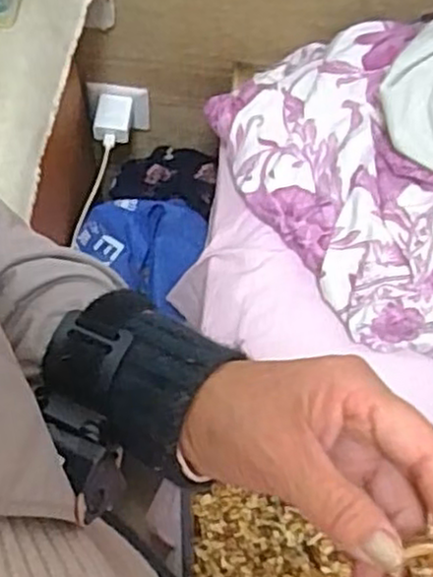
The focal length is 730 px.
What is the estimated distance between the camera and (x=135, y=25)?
36.13 inches

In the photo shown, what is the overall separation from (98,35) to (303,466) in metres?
0.792

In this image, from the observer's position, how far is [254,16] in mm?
881

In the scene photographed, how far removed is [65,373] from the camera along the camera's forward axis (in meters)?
0.322

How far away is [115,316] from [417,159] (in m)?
0.477

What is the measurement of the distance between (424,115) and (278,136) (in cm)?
15.7

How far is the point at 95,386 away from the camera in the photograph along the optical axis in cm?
31.8

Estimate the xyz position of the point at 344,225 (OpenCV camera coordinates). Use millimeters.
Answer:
(126, -59, 744)

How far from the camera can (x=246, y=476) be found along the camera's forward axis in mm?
278

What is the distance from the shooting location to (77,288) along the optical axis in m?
0.340

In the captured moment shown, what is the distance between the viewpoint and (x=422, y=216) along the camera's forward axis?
2.389ft

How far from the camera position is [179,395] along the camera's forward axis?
29.5 centimetres

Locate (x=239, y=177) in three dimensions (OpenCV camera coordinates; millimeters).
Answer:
(24, -117, 815)

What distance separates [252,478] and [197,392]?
0.043 meters

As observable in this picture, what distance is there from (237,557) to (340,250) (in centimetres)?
31.4

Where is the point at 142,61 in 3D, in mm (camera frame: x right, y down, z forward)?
(-98, -288, 973)

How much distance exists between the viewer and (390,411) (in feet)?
0.908
